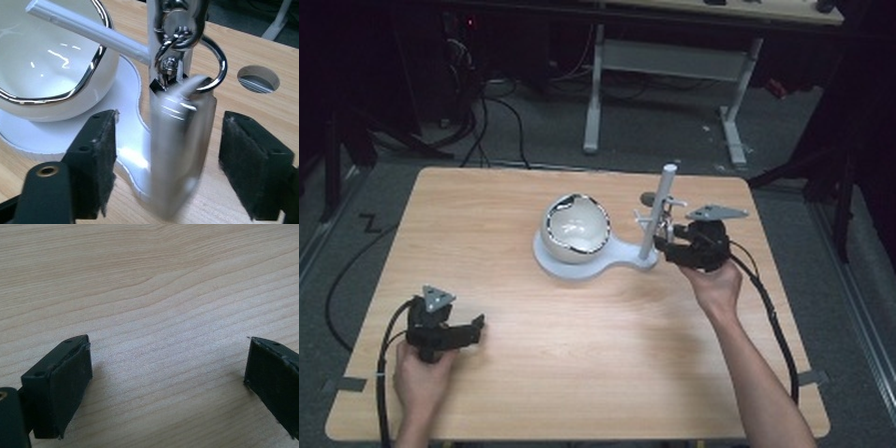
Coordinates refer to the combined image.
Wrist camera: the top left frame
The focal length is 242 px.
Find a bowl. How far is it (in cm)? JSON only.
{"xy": [36, 50], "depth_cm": 25.6}
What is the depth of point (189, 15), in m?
0.080
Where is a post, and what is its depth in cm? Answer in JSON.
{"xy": [153, 10], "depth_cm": 8.6}
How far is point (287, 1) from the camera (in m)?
1.263
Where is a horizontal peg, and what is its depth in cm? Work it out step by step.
Position in the image: (81, 25)
Opposite edges: (30, 3), (148, 55)
Span in the image = √((148 - 30)² + (55 - 3)²) = 129 px
Physical span ≈ 4.9 cm
Depth = focal length · physical span / span in the image = 242 · 4.9 / 129 = 9.2 cm
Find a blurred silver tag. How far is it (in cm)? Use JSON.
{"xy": [175, 150], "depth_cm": 12.0}
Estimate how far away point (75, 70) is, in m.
0.263
